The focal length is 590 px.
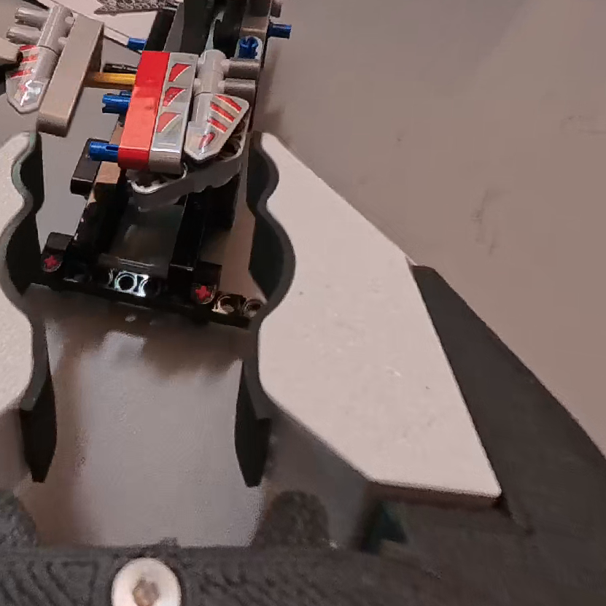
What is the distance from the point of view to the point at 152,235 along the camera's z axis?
7.59 inches

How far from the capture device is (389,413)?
78 mm

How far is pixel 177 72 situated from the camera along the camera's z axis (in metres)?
0.144

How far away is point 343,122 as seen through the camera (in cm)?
25.0

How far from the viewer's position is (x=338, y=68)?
10.51 inches

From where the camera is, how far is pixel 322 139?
243 mm

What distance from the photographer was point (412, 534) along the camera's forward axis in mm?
68

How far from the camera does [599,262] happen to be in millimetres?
234

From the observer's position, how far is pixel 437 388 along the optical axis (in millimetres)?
83
